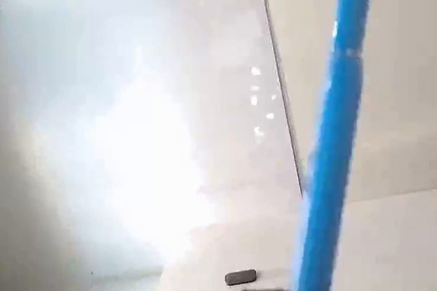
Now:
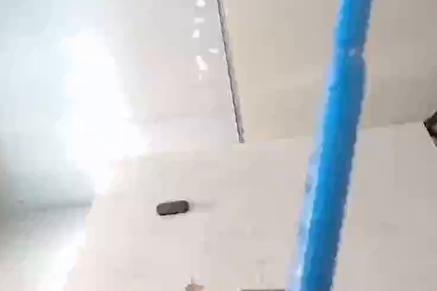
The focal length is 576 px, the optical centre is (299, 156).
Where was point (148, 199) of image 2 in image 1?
[217, 268]
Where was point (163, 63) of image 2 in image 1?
[227, 134]
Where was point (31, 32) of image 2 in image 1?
[101, 109]
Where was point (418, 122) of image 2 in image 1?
out of view
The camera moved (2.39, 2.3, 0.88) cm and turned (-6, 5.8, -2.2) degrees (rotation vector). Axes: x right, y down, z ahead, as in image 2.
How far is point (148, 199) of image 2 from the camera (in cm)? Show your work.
Match in image 1: (217, 268)
Lens distortion: small
Without the rotation = (217, 268) rotated by (6, -5.8, 2.2) degrees = (155, 204)
Shift in x = 155 - 148 = 7 px, too small to triangulate
Estimated depth: about 233.7 cm
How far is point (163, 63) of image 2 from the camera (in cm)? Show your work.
Match in image 1: (227, 134)
Lens distortion: small
Without the rotation = (227, 134) rotated by (6, -5.8, 2.2) degrees = (168, 68)
Shift in x = 168 - 163 = 5 px, too small to triangulate
Estimated depth: about 262.2 cm
